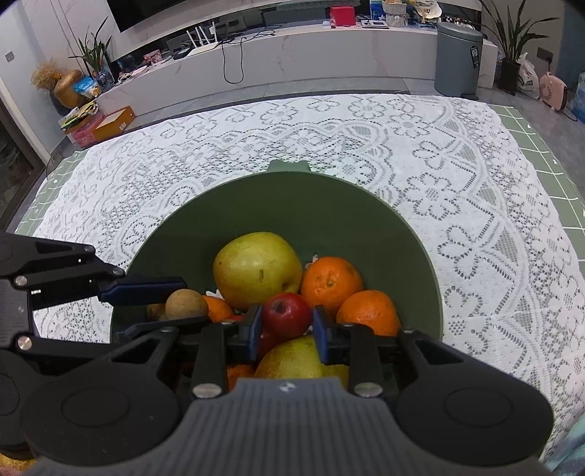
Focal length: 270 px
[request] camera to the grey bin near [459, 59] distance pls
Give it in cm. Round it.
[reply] Close to 91 cm.
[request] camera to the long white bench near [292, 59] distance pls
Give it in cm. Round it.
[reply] Close to 130 cm.
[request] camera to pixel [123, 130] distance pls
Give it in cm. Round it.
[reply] Close to 163 cm.
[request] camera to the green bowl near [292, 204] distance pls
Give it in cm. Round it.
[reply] Close to 20 cm.
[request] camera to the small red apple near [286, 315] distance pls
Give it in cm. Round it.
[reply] Close to 14 cm.
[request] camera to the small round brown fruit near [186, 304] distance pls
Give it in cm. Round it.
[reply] Close to 15 cm.
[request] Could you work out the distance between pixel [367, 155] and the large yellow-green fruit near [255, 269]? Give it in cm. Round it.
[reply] approx 21 cm
